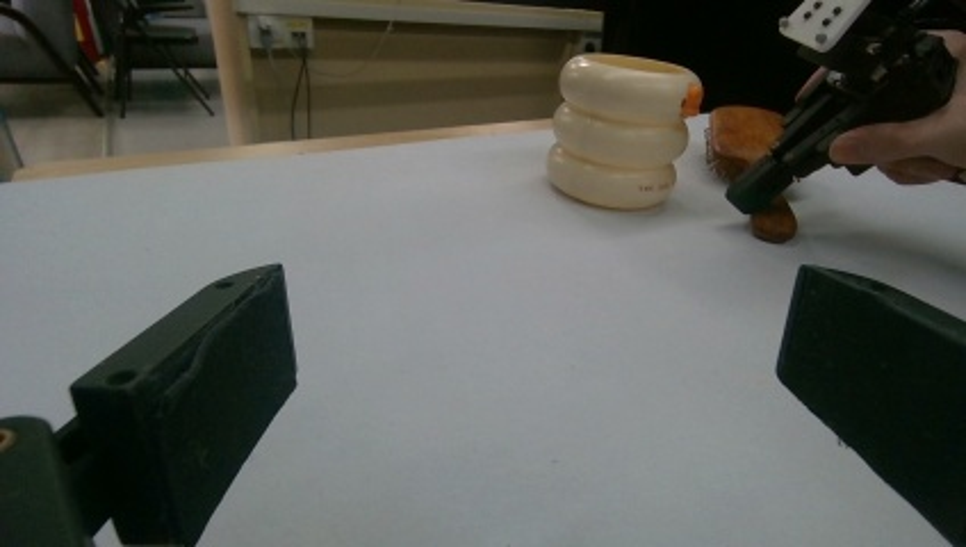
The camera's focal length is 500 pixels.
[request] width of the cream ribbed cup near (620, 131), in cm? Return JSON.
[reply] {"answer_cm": 9.5}
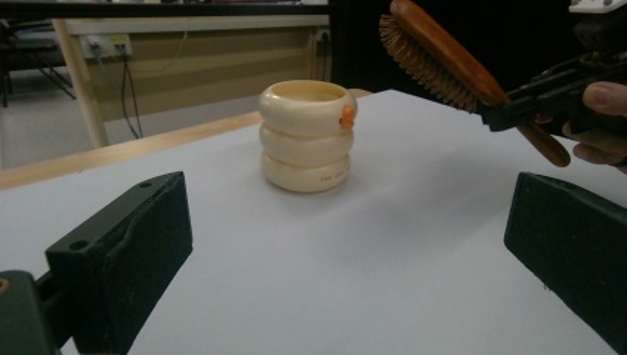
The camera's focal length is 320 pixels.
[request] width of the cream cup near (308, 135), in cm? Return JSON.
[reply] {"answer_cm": 9.5}
